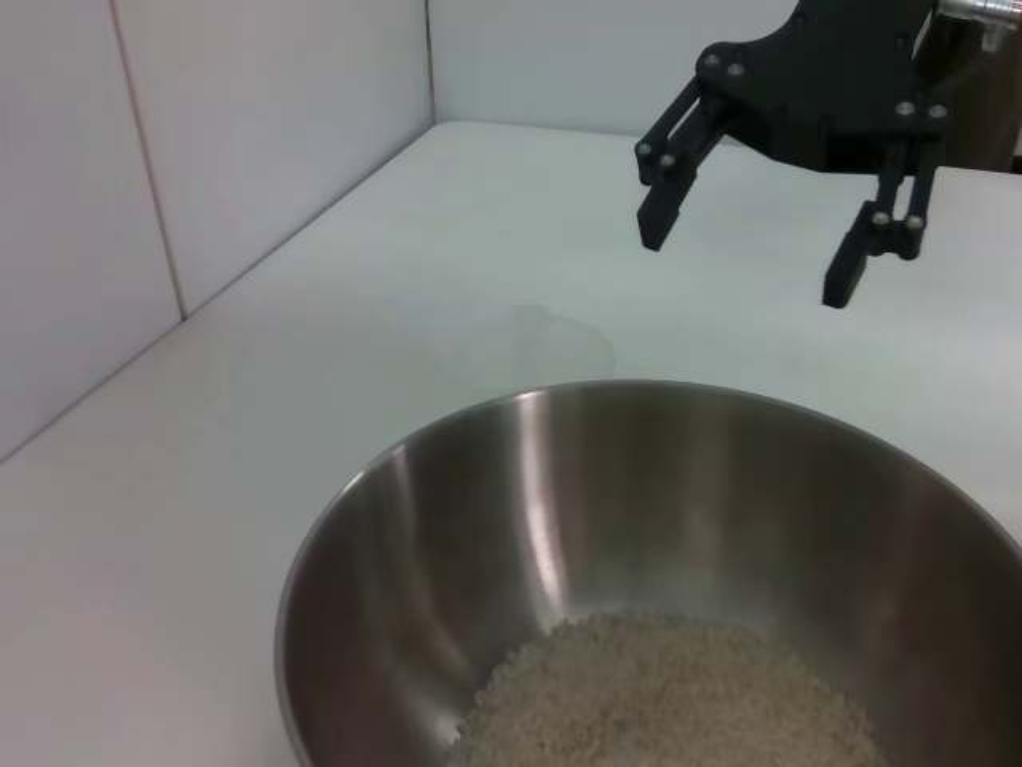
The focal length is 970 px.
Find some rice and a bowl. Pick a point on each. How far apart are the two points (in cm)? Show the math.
Rice: at (669, 703), depth: about 35.7 cm
Bowl: at (639, 480), depth: about 38.3 cm
Difference in the image plane: about 7.9 cm
Depth difference = 38.3 - 35.7 = 2.6 cm
Total distance = sqrt(difference in the image plane^2 + depth difference^2) = sqrt(7.9^2 + 2.6^2) = 8.3 cm
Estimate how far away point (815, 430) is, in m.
0.356
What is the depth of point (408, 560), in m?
0.345
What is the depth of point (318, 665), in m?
0.288
